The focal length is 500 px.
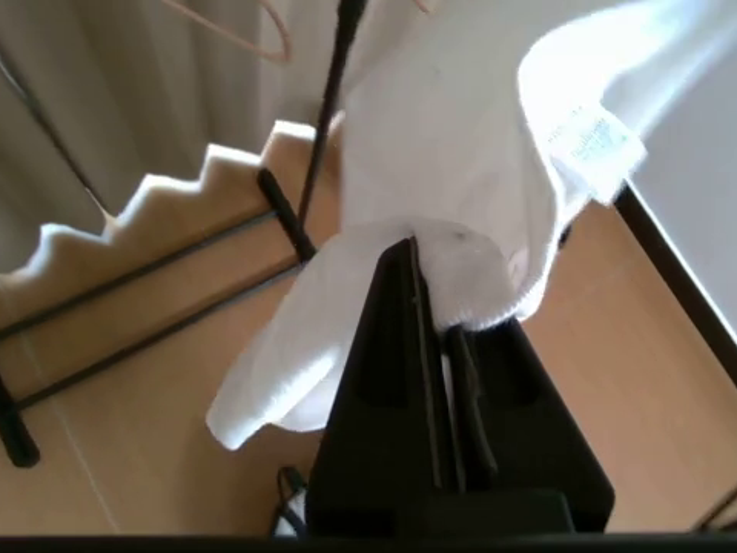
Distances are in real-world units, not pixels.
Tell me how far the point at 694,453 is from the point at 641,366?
29.5 cm

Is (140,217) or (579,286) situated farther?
(579,286)

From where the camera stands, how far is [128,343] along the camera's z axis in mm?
1195

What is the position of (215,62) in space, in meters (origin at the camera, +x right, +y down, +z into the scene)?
(-0.297, -0.420, 0.994)

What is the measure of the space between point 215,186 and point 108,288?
36.9 cm

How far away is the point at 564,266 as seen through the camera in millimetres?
1530

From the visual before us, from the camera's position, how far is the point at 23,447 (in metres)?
1.073

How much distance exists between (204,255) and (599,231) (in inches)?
47.70

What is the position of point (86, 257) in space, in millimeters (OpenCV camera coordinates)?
(-675, -47, 1233)

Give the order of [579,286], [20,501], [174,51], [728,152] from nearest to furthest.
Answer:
[174,51]
[20,501]
[728,152]
[579,286]

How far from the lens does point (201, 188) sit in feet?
4.423

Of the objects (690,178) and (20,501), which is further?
(690,178)

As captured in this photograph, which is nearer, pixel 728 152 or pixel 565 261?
pixel 728 152

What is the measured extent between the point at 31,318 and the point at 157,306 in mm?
264

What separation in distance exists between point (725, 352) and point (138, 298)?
1715 millimetres

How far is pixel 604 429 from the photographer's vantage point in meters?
1.397

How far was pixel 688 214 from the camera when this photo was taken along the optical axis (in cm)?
145.2

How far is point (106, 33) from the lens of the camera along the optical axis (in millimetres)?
796

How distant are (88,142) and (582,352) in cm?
134.6

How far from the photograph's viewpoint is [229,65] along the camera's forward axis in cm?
100.9

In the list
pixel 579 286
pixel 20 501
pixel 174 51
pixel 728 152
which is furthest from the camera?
pixel 579 286

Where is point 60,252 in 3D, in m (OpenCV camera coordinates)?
(-0.731, -0.057, 1.222)

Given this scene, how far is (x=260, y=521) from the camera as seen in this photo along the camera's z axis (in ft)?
3.770
